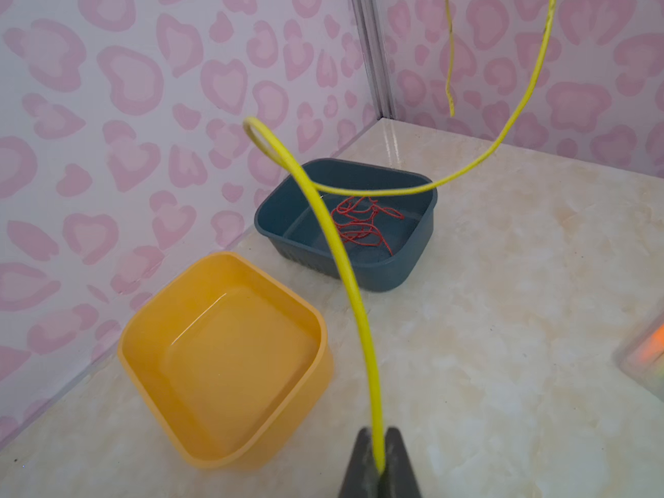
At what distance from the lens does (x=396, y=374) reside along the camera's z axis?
35.8cm

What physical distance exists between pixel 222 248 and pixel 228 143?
165mm

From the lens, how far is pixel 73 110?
1.442 feet

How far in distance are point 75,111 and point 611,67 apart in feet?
2.244

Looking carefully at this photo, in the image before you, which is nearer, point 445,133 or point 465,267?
point 465,267

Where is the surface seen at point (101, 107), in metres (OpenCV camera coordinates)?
(-0.271, -0.159, 0.455)

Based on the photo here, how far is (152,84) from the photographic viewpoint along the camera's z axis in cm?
48.0

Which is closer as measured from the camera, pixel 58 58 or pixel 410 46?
pixel 58 58

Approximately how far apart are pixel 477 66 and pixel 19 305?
726 mm

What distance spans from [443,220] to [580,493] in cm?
32.3

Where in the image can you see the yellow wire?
(360, 306)

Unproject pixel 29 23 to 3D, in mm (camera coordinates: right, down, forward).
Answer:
(-303, -216, 397)

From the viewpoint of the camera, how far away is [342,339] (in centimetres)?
40.8

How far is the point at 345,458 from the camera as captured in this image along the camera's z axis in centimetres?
32.3

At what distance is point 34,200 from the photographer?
0.444 metres

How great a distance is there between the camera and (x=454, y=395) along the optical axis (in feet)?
1.063

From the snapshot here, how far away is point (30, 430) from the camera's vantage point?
0.473 metres

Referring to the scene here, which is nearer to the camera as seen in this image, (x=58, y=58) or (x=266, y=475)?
(x=266, y=475)
